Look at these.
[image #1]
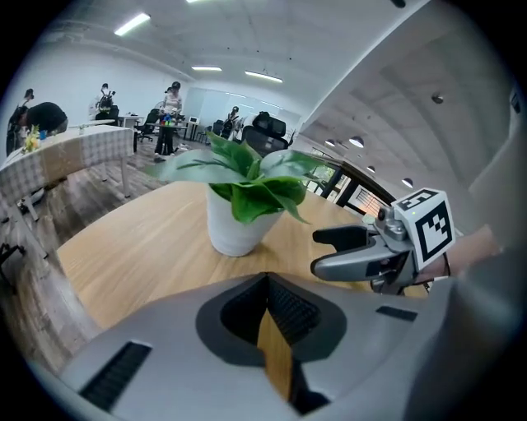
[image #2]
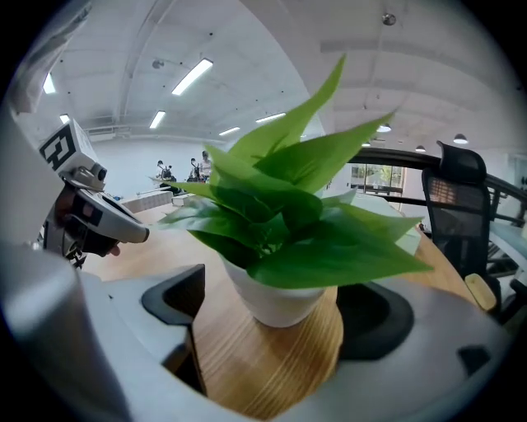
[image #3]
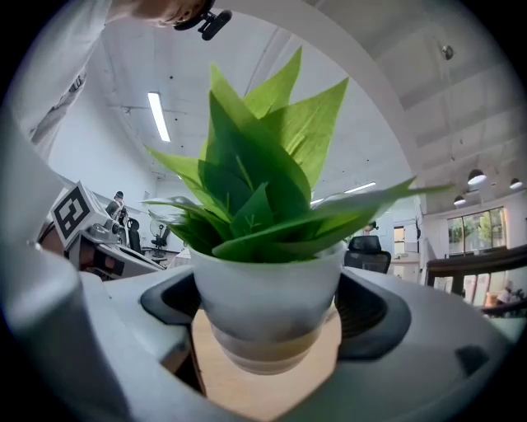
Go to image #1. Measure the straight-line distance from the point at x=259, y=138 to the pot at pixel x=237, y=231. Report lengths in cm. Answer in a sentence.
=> The actual distance between the point at x=259, y=138 and the pot at pixel x=237, y=231 is close to 132.8 cm.
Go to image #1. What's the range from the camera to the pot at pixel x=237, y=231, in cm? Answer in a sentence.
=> The photo places the pot at pixel x=237, y=231 at a depth of 14.5 cm.
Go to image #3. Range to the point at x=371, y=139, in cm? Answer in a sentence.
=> The estimated depth of the point at x=371, y=139 from the camera is 251.1 cm.
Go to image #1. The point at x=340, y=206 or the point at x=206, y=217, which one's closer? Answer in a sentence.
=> Looking at the point at x=206, y=217 and the point at x=340, y=206, what sits nearer the lens is the point at x=206, y=217.
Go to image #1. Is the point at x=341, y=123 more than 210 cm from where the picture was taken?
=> yep
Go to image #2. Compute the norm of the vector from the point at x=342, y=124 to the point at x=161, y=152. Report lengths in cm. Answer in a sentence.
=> The distance from the point at x=342, y=124 to the point at x=161, y=152 is 783.2 cm.
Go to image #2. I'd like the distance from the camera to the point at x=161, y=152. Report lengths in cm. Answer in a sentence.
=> The point at x=161, y=152 is at a depth of 390.1 cm.
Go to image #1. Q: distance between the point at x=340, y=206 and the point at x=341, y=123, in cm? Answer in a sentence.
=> From the point at x=340, y=206 to the point at x=341, y=123 it is 575.4 cm.
